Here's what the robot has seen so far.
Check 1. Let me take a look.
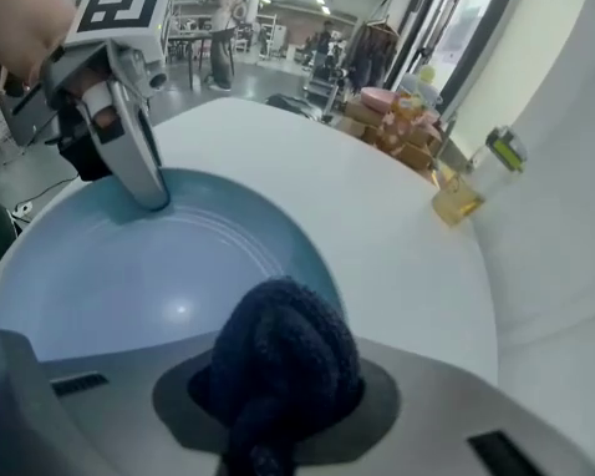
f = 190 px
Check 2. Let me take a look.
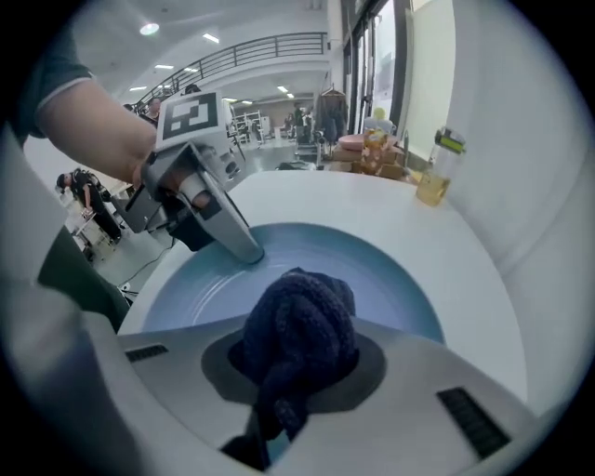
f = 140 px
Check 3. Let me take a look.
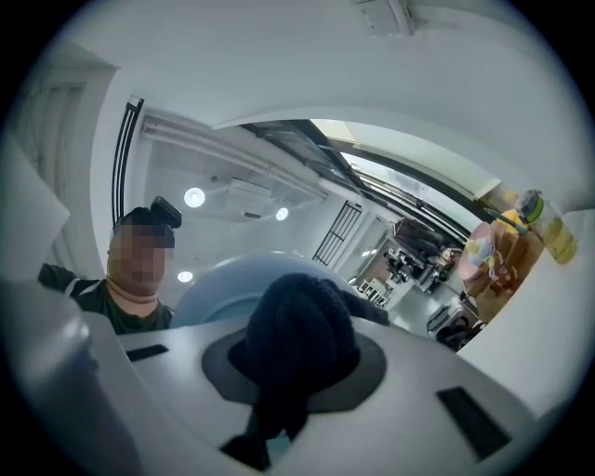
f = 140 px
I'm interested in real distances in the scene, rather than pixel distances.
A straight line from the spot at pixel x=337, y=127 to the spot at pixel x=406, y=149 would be 70 centimeters long.
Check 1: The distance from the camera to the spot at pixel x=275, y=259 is 14 centimeters.
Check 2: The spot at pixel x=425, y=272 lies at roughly 15 centimeters from the camera.
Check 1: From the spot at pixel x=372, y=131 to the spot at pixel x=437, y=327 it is 47 centimeters.
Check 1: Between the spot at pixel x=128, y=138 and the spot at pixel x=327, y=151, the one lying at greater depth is the spot at pixel x=327, y=151.
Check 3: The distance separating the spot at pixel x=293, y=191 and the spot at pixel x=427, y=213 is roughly 430 centimeters.
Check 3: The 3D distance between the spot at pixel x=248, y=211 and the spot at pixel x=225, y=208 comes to 75 centimeters.
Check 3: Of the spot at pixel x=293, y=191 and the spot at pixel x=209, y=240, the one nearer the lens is the spot at pixel x=209, y=240.
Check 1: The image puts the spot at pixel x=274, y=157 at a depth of 25 centimeters.
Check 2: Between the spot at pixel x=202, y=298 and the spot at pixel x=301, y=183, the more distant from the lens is the spot at pixel x=301, y=183.
